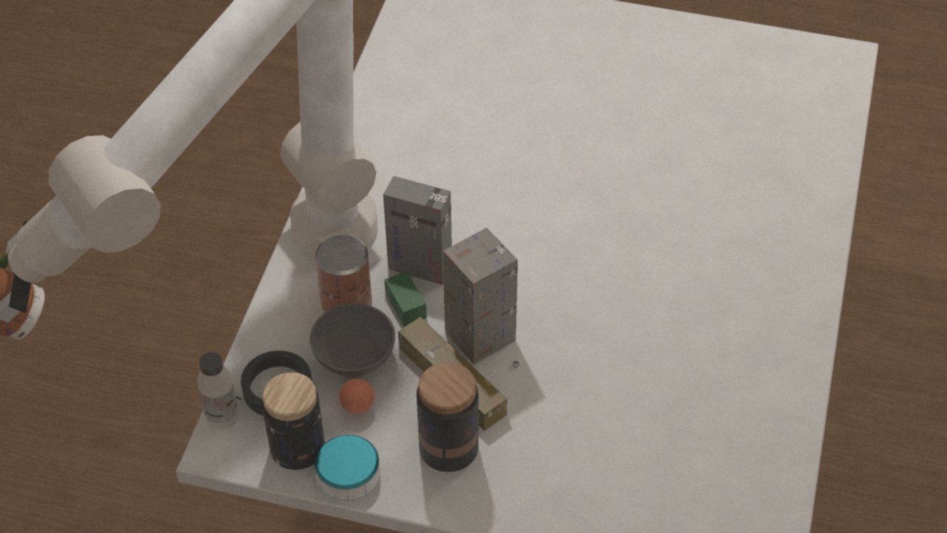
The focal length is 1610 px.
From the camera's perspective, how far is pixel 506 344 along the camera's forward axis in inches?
89.11

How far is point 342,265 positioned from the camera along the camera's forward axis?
7.285 ft

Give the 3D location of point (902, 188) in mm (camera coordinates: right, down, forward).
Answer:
(931, -169, 3492)

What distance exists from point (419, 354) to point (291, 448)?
236mm

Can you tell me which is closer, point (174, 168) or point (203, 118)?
point (203, 118)

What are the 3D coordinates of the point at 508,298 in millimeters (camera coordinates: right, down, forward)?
(48, 44, 2187)

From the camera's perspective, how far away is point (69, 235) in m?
1.947

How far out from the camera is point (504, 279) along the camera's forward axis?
214.9cm

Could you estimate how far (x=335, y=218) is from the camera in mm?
2345

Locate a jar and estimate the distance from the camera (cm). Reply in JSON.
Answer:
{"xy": [447, 417], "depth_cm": 203.2}

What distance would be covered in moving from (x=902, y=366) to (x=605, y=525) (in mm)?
1302

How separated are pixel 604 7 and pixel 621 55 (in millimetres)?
124

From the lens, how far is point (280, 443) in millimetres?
2087

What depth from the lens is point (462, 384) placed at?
2.043 meters

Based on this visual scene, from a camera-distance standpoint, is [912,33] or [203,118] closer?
[203,118]

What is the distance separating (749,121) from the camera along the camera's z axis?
2555mm

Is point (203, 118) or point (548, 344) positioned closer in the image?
point (203, 118)

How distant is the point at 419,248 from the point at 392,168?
23.8 centimetres
